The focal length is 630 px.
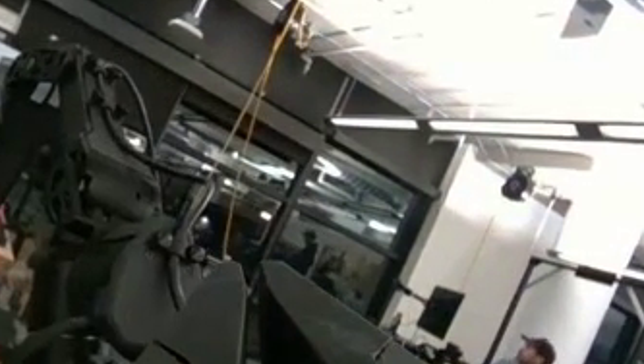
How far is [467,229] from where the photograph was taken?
5.192 meters

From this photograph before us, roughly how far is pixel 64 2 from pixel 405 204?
121.79 inches

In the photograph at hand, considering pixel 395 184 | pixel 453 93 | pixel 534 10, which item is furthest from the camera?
pixel 395 184

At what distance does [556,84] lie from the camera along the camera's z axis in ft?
13.454

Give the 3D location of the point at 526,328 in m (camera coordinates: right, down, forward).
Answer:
(1.210, 0.886, 4.083)

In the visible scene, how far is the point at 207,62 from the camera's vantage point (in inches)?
179.32

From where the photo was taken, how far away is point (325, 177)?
5.066 metres

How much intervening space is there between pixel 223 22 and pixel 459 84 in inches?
67.83

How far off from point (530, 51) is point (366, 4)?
1036 millimetres

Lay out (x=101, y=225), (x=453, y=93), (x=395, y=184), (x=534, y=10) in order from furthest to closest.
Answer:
(x=395, y=184)
(x=453, y=93)
(x=534, y=10)
(x=101, y=225)

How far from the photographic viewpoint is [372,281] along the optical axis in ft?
17.527

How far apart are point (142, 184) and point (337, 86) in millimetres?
4705

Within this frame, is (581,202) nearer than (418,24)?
No

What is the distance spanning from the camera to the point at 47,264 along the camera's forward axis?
37.6 centimetres

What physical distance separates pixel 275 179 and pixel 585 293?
2180mm

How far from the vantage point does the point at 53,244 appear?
376 millimetres

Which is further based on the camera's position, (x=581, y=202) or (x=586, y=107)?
(x=581, y=202)

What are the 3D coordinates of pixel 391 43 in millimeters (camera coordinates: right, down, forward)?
(454, -951, 4510)

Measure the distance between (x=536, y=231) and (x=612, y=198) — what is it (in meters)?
0.563

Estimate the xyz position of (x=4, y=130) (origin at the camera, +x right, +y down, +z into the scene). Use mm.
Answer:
(-320, -53, 593)

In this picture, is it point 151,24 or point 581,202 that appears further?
point 581,202

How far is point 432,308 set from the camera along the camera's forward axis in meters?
4.122

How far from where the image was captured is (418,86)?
4.875m
